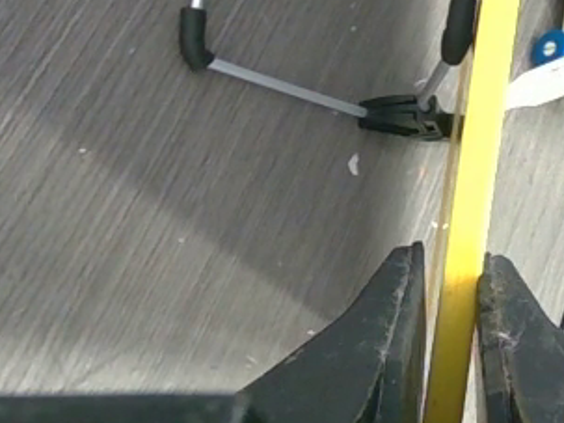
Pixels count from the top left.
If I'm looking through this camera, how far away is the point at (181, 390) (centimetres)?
I'd say 34.6 centimetres.
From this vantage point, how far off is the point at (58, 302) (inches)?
I'd say 12.6 inches.
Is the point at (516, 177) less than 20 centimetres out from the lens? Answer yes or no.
No
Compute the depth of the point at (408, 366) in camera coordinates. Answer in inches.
Depth: 4.3 inches.
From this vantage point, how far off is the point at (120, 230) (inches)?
The camera is 13.1 inches from the point at (120, 230).
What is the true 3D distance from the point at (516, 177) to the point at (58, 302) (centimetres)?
Best guess: 27.0 centimetres.
